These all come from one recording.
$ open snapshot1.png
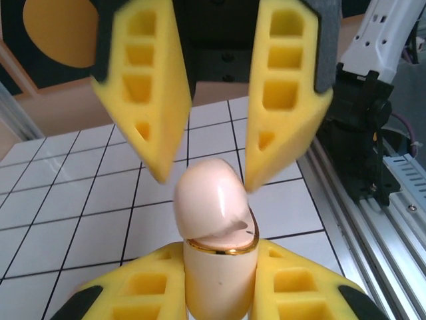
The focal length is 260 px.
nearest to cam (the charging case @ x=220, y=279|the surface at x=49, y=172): The charging case @ x=220, y=279
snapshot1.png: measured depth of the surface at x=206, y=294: 70 mm
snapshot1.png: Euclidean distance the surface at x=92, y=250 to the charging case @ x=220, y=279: 416 mm
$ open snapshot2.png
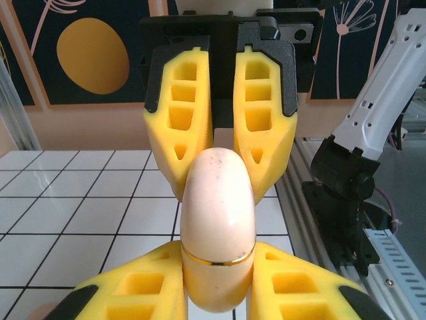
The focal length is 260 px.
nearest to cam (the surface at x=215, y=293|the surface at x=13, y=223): The surface at x=215, y=293
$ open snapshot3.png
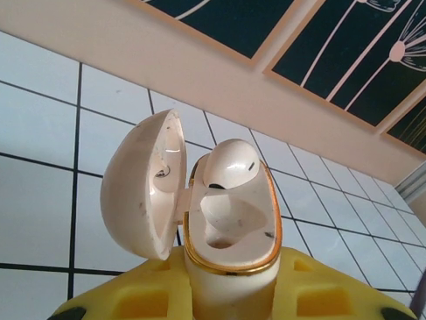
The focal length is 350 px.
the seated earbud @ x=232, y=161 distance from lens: 91 mm
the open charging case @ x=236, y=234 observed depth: 82 mm
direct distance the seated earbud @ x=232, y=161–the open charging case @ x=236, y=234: 19 mm
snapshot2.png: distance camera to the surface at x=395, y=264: 394 mm
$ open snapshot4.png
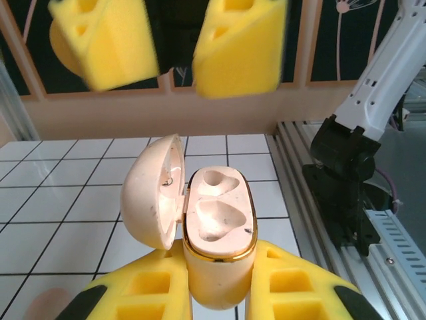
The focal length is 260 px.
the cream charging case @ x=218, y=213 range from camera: 87 mm
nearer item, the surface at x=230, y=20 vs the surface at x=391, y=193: The surface at x=230, y=20
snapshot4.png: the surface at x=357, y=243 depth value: 393 mm
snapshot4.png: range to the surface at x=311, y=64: 649 mm
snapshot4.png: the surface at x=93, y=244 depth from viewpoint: 422 mm
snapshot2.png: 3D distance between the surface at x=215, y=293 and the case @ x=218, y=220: 22 mm
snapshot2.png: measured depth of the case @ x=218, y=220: 67 mm
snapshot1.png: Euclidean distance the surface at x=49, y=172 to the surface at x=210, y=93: 439 mm
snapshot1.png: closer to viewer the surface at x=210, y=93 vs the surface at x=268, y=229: The surface at x=268, y=229
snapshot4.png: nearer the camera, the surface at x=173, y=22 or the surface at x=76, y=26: The surface at x=76, y=26
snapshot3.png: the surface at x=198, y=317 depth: 79 mm
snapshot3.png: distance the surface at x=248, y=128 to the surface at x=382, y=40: 266 mm
